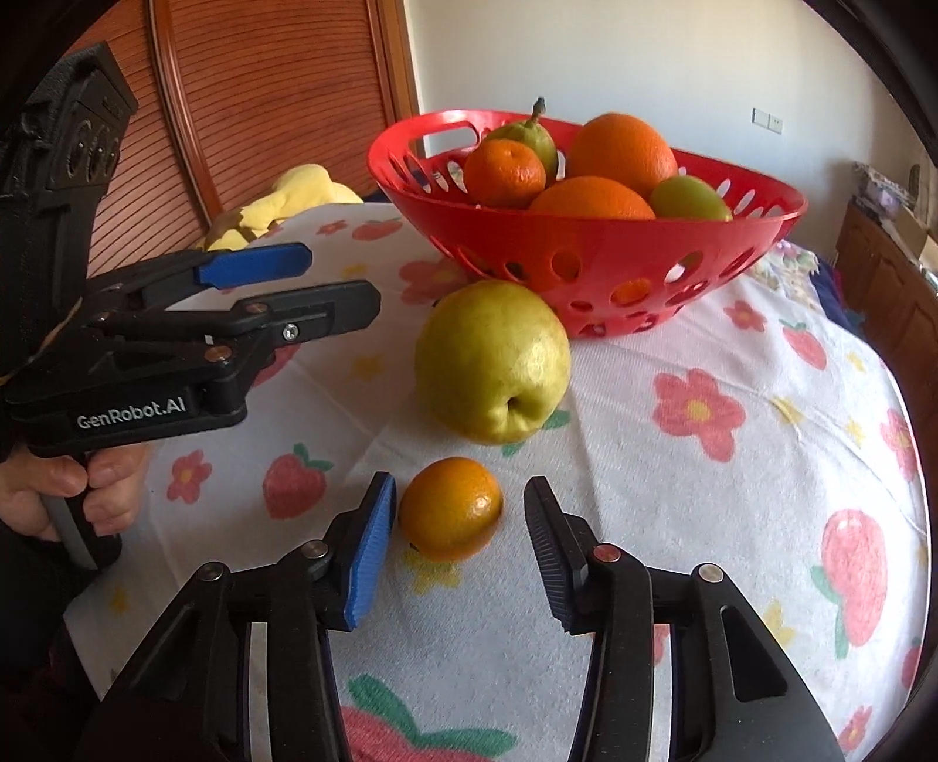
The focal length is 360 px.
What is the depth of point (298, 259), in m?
0.166
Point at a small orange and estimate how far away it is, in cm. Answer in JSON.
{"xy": [451, 507], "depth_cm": 10.5}
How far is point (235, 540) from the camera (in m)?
0.126
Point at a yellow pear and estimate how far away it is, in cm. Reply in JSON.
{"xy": [492, 359], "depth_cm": 11.1}
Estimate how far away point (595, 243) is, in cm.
9.9
